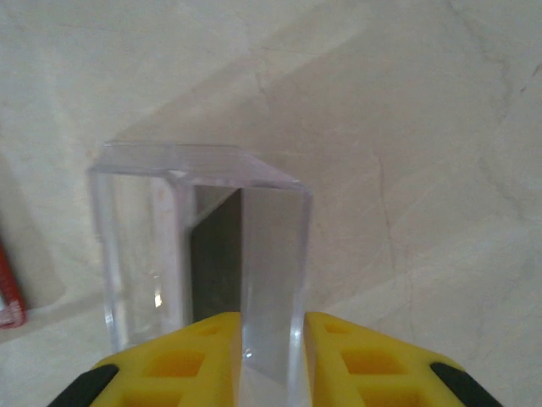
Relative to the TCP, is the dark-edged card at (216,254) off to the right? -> no
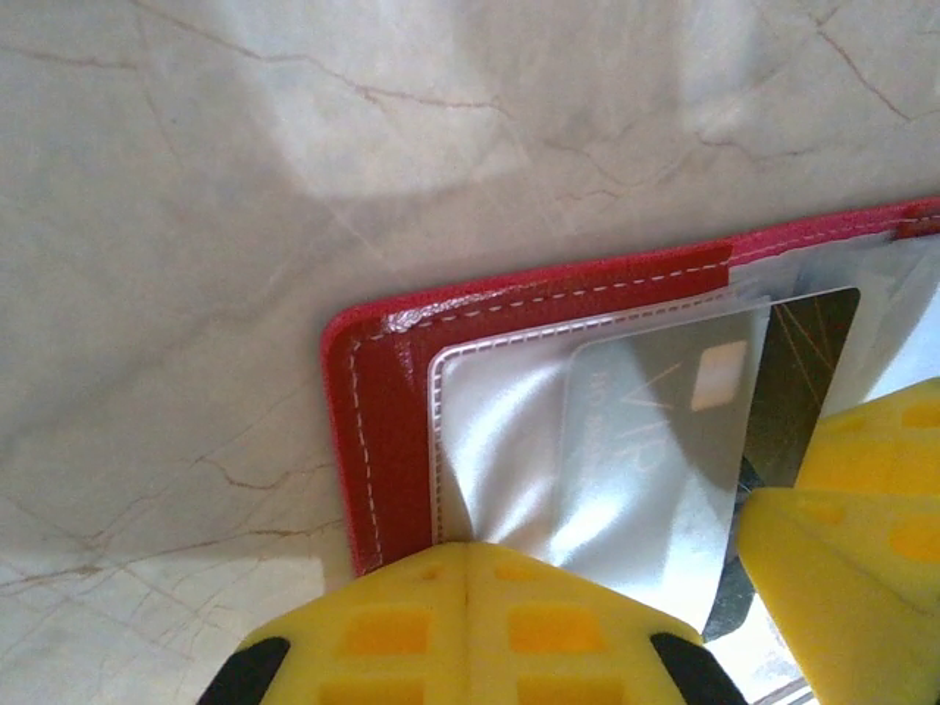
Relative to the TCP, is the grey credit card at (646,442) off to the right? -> yes
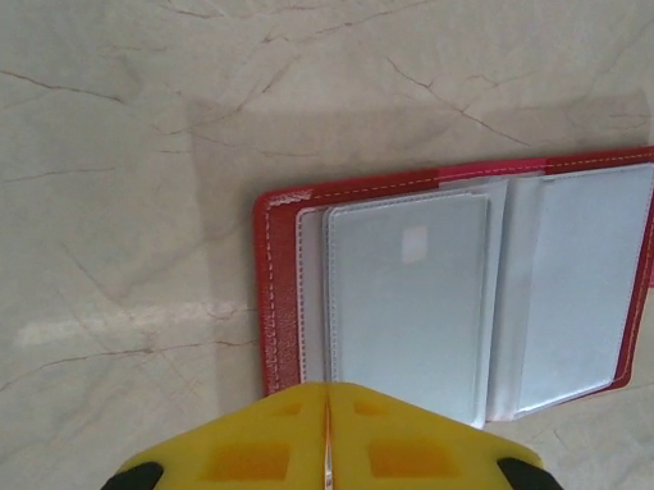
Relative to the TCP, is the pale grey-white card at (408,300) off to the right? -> yes
